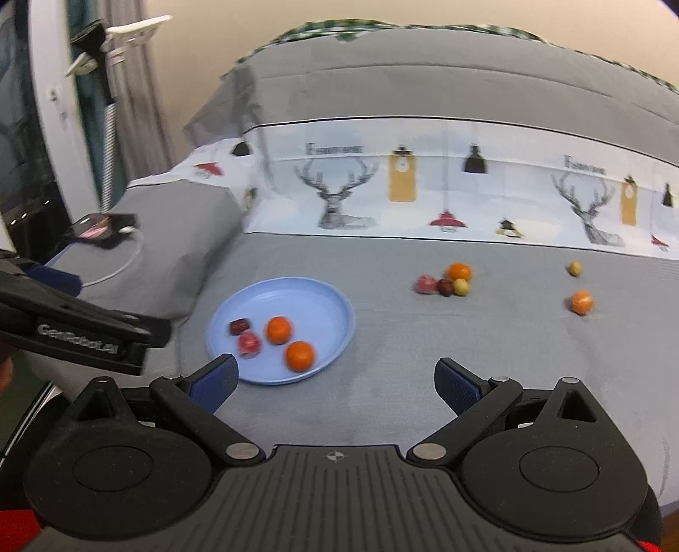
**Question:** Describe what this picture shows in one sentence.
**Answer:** A black two-jawed gripper faces a grey cloth-covered surface where small fruit-like items sit on and beside a round plate, with a deer-and-lamp patterned strip of fabric behind.

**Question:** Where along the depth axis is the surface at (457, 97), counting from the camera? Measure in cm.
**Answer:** About 58.6 cm

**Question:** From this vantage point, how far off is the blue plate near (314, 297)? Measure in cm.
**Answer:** About 48.2 cm

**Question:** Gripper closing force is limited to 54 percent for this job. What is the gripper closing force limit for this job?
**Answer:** 54 percent

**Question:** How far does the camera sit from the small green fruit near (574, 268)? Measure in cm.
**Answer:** About 46.5 cm

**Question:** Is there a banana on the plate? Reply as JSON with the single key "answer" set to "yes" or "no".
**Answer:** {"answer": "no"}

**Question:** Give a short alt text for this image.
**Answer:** Gripper facing plate and small fruits

